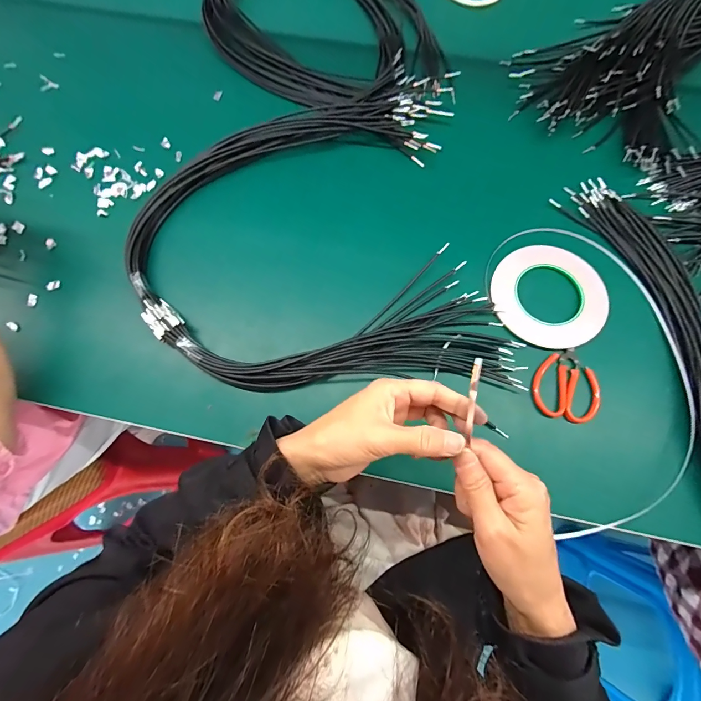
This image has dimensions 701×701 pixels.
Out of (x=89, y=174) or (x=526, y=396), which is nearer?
(x=526, y=396)

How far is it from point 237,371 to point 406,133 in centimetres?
38.4

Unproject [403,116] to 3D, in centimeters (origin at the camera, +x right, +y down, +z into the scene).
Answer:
(7.3, -31.8, 48.8)

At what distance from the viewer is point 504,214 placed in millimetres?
466

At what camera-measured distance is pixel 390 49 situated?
540mm

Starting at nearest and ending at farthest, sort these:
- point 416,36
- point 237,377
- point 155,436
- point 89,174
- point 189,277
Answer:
point 237,377
point 189,277
point 89,174
point 416,36
point 155,436

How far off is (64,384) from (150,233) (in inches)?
8.31

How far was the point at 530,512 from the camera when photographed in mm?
239

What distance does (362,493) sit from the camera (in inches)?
23.14

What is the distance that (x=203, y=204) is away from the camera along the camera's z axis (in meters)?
0.47

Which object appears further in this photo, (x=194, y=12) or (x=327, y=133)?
(x=194, y=12)

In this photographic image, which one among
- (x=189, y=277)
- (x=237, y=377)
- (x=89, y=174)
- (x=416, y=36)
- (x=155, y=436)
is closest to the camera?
(x=237, y=377)

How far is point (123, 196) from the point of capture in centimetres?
48.3

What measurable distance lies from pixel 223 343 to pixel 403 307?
0.725 ft

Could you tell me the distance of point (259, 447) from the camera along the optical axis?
0.29 metres

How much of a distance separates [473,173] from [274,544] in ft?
1.59

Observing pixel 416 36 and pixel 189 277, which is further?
pixel 416 36

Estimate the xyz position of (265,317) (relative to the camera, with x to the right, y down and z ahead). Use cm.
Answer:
(-10.9, -4.2, 46.1)

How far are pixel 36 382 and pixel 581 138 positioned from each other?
780mm

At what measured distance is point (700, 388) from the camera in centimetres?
38.8

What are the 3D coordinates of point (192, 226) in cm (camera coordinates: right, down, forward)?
(-20.3, -15.9, 46.0)

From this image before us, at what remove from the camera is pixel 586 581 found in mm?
869

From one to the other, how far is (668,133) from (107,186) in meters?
0.75
